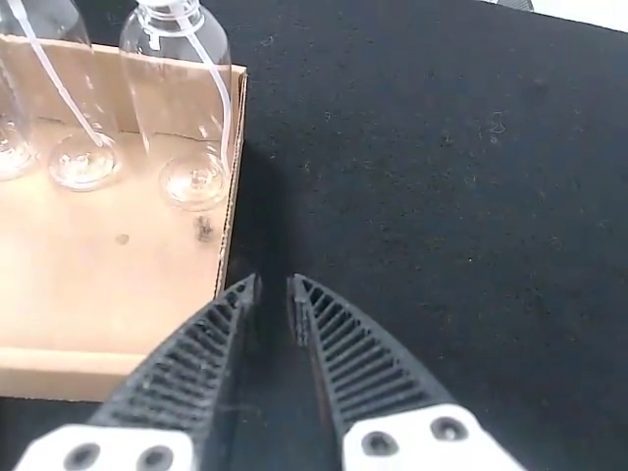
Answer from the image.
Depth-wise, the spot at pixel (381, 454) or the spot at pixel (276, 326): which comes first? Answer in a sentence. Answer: The spot at pixel (381, 454) is closer to the camera.
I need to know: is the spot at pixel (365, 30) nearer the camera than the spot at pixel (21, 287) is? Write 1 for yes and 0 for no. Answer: 0
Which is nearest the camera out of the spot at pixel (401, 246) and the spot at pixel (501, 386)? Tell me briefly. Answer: The spot at pixel (501, 386), it seems.
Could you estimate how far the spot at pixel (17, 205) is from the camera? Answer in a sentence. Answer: That's 26.4 centimetres.
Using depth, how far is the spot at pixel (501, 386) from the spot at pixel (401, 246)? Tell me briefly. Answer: Looks like 9.3 centimetres.
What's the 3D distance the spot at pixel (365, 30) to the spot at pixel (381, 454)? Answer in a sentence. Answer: I get 36.9 centimetres.
